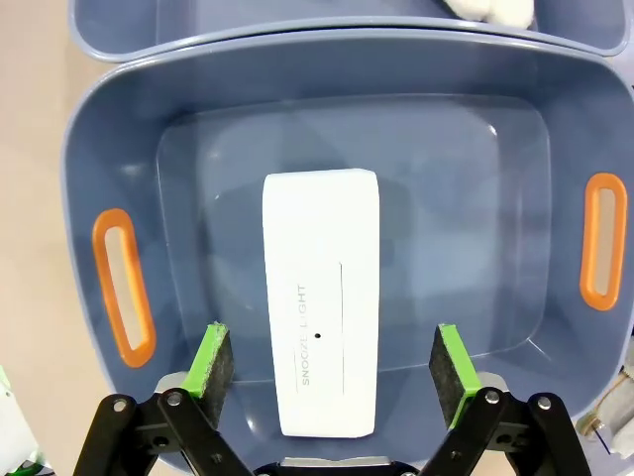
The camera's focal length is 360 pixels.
front-most of the spot at (545, 243), the spot at (581, 242):
The spot at (581, 242)
basket pixel:
(100, 149)
the spot at (69, 83) z-depth:
20.6cm
